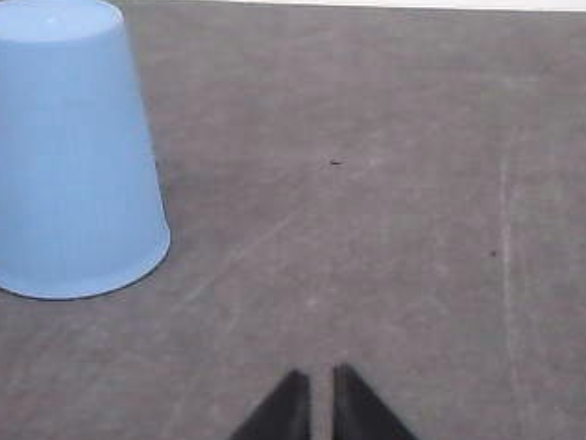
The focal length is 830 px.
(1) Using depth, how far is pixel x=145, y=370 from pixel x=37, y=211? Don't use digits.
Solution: Eight centimetres
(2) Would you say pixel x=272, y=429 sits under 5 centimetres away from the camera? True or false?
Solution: False
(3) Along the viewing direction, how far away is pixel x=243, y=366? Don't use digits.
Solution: Thirty-two centimetres
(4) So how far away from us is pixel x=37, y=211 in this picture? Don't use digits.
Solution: Thirty-four centimetres
